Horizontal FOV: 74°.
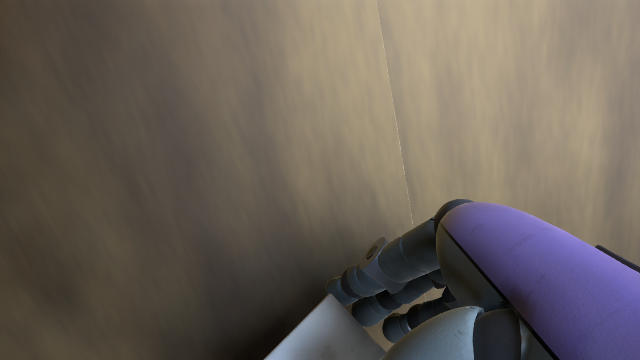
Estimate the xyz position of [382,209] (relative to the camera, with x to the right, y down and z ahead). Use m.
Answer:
(0.032, 0.015, 0.219)

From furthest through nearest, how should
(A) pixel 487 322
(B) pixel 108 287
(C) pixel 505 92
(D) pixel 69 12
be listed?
(C) pixel 505 92 → (B) pixel 108 287 → (D) pixel 69 12 → (A) pixel 487 322

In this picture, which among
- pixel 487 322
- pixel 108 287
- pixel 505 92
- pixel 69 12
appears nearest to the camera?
pixel 487 322

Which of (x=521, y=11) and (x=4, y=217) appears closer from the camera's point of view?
(x=4, y=217)

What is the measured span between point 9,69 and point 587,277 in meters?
0.20

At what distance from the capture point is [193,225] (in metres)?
0.20

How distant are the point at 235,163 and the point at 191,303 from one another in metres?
0.08

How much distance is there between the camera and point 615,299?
0.212 ft

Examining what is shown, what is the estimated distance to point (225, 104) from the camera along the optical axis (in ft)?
0.61

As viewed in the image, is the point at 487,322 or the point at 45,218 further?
the point at 45,218

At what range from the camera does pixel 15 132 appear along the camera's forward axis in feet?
0.57

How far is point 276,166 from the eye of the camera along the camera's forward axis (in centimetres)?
20.0

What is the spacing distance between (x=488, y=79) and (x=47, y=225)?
0.23m

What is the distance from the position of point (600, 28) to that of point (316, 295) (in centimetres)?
20.7

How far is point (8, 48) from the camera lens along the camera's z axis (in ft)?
0.54

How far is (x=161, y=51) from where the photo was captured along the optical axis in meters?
0.17

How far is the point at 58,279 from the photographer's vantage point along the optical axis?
0.660 feet

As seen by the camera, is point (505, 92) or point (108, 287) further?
point (505, 92)

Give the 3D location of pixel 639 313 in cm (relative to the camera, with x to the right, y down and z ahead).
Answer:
(4.6, 1.9, 6.1)

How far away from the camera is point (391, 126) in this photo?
0.667ft

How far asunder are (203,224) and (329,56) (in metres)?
0.10

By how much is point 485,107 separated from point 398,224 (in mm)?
79

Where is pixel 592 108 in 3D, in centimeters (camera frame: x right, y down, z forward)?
(15.5, -4.1, 24.2)
